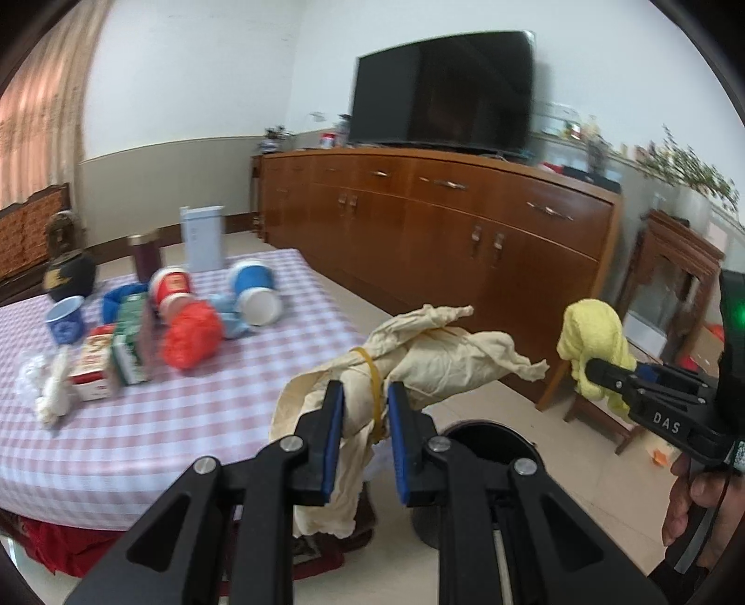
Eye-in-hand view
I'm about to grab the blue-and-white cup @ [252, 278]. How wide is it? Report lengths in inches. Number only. 2.0
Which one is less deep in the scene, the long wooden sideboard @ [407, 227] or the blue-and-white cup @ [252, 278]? blue-and-white cup
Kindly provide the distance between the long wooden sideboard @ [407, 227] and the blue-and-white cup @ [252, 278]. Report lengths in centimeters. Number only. 90.4
